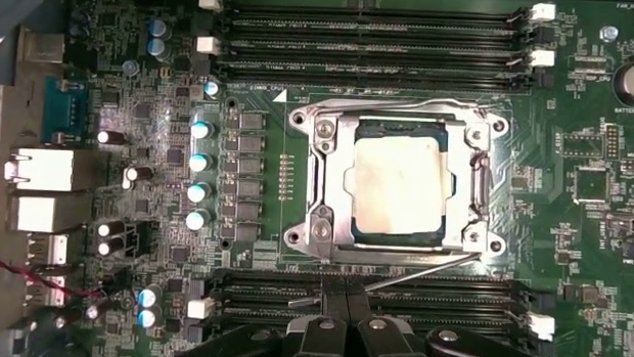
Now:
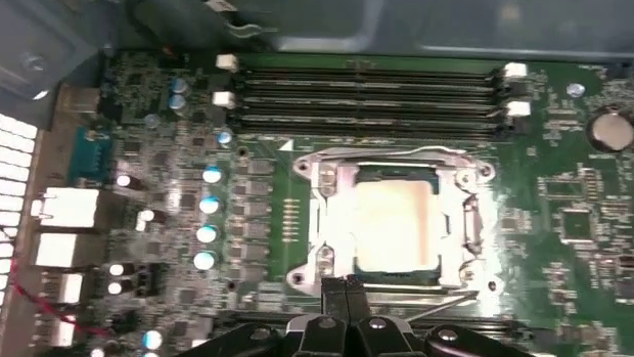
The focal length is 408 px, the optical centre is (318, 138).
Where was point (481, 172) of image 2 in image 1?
[493, 127]
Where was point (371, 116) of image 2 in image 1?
[375, 63]
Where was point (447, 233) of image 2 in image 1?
[452, 193]
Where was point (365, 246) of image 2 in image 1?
[365, 206]
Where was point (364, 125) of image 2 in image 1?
[366, 73]
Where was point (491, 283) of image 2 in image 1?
[495, 244]
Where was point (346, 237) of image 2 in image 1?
[344, 197]
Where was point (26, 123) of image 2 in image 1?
out of view
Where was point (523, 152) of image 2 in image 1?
[541, 105]
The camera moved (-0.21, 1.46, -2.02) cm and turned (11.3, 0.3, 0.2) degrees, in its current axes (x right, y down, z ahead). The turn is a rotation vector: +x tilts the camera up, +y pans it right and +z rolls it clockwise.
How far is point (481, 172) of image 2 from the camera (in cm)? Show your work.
Match in image 1: (493, 127)
Lens distortion: small
With the camera's turn undone = (493, 127) rotated by (-11.3, -0.3, -0.2) degrees = (493, 207)
Disparity in y = 207 - 172 = 35 px
Pixels from centre = 207 - 138 = 69 px
Depth = (focal length * move down - pixels from centre * move ahead) / disparity = (408 * 1.46 - 69 * (-2.02)) / 35 = (595.68 - (-139.38)) / 35 = 735.06 / 35 = 21.0 cm
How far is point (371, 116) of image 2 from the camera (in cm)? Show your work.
Match in image 1: (375, 63)
Lens distortion: small
With the camera's turn undone = (375, 63) rotated by (-11.3, -0.3, -0.2) degrees = (372, 144)
Disparity in y = 144 - 116 = 28 px
Pixels from centre = 144 - 138 = 6 px
Depth = (focal length * move down - pixels from centre * move ahead) / disparity = (408 * 1.46 - 6 * (-2.02)) / 28 = (595.68 - (-12.12)) / 28 = 607.8 / 28 = 21.7 cm
